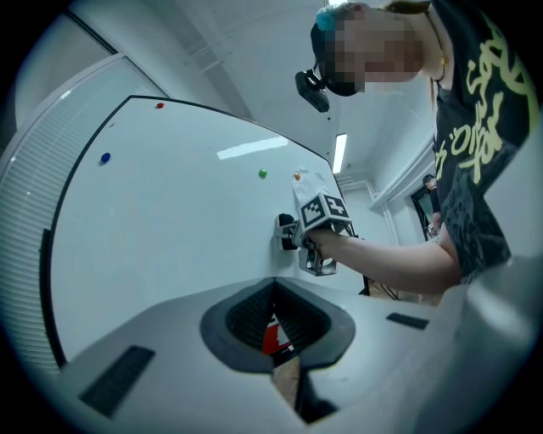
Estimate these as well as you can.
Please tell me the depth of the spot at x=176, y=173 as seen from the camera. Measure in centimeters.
27.2 cm
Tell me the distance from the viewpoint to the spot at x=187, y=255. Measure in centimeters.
23.5 cm
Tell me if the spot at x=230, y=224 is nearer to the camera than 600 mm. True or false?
true
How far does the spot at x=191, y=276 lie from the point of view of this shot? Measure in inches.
8.9 in
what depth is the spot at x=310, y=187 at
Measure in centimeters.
55.9 cm
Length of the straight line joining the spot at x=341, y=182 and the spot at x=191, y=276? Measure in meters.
3.946 m
